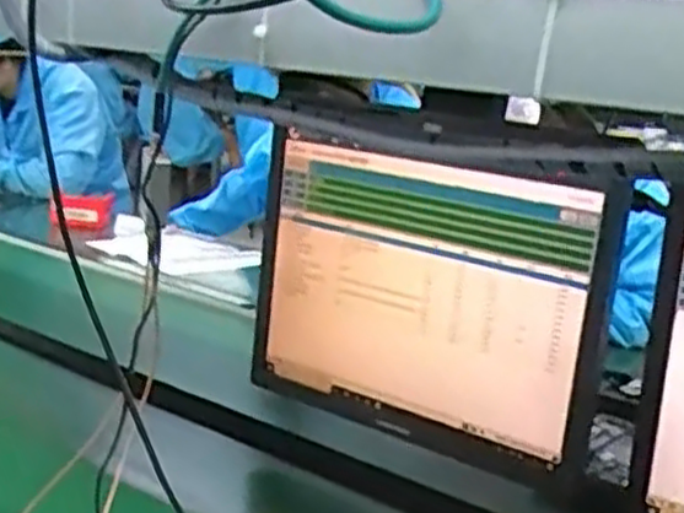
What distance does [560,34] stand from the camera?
42.0 centimetres

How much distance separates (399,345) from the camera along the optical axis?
0.866 metres

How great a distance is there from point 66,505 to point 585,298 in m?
0.455

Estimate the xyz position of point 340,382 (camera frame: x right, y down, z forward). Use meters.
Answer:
(-0.001, 0.123, 0.913)

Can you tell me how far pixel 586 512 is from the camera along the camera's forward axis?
0.796m

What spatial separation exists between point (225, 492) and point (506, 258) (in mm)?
361

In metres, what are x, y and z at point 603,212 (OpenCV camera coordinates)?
(0.204, -0.034, 0.730)

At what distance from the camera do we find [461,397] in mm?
828

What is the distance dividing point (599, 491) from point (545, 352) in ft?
0.408

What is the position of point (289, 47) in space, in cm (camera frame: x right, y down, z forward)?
(-3.0, -12.0, 53.4)

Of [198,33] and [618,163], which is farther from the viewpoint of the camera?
[198,33]

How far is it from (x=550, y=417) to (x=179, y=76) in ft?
1.412

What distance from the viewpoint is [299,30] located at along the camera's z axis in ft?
1.744

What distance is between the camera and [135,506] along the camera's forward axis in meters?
0.721

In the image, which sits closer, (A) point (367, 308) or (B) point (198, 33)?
(B) point (198, 33)

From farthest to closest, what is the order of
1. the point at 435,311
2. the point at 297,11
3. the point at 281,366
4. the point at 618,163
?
the point at 281,366 → the point at 435,311 → the point at 297,11 → the point at 618,163

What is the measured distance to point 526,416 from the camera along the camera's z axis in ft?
2.610

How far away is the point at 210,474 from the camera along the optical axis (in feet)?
2.986

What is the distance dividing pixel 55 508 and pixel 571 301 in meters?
0.456

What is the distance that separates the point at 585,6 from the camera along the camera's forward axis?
0.415 m

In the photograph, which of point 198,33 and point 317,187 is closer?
point 198,33

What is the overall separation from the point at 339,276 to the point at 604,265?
0.840ft

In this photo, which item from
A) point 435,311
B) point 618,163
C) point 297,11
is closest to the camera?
point 618,163
